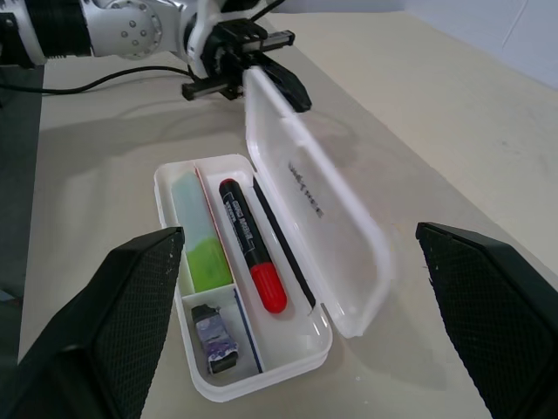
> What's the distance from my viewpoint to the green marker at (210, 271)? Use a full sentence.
Along the camera's viewing axis, the green marker at (210, 271) is 22.9 centimetres out.
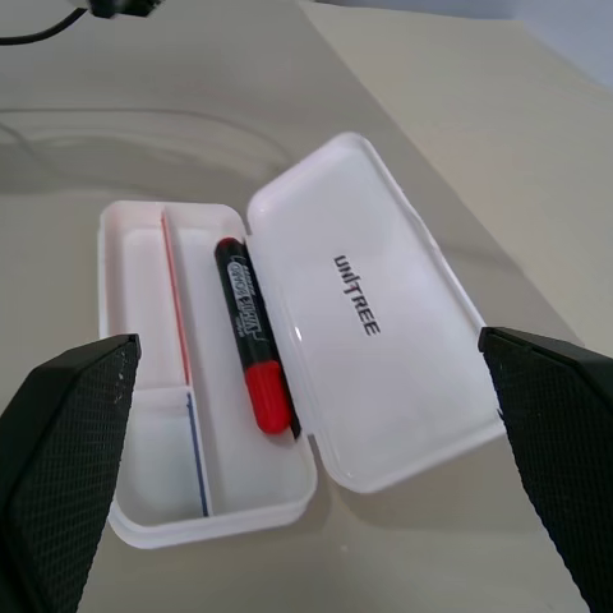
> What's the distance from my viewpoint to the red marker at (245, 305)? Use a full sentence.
Along the camera's viewing axis, the red marker at (245, 305) is 26.5 centimetres out.
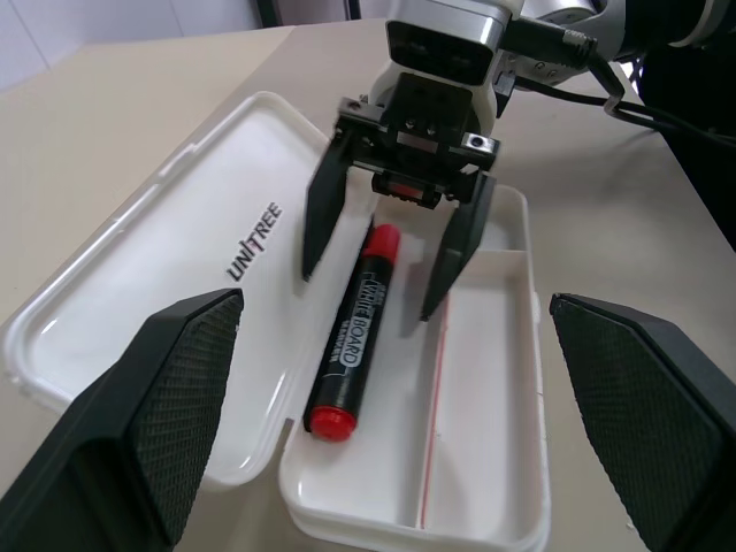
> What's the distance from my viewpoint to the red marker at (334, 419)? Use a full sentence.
Along the camera's viewing axis, the red marker at (334, 419) is 18.1 centimetres out.
